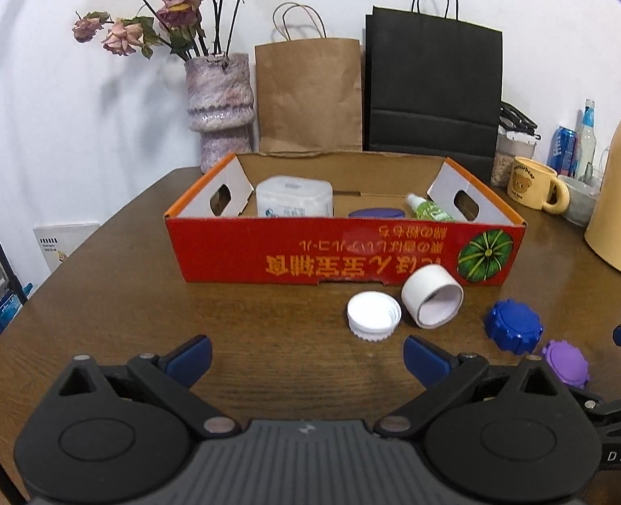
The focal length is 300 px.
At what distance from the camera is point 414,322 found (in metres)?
0.233

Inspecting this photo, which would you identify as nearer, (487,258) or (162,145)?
(487,258)

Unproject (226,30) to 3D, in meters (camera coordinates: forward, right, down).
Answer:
(0.500, -0.179, -0.480)

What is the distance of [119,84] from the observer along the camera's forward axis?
565 millimetres

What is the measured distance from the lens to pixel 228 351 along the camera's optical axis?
211mm

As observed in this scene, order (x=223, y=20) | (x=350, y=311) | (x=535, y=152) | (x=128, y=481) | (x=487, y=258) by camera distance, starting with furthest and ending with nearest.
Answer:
(x=535, y=152)
(x=223, y=20)
(x=487, y=258)
(x=350, y=311)
(x=128, y=481)

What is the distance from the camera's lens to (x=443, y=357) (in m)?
0.102

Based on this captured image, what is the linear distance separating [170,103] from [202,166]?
210 mm

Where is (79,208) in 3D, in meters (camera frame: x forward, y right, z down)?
(0.762, -0.749, -0.150)

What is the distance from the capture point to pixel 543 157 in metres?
0.582

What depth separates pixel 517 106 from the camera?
529 mm

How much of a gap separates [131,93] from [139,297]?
24.18 inches

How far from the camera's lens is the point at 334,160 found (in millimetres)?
436

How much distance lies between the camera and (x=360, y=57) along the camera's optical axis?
1.676 feet

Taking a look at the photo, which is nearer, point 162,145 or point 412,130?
point 412,130

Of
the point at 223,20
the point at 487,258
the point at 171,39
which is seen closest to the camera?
the point at 487,258

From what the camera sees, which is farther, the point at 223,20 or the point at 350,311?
the point at 223,20

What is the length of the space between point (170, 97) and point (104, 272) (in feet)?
1.624

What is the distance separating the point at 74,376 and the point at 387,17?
59.6 centimetres

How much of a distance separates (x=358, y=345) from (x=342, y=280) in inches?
2.83

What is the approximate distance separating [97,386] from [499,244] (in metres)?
0.296

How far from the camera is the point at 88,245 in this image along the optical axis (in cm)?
35.5

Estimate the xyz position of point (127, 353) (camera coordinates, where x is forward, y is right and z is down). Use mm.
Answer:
(203, -149, 81)
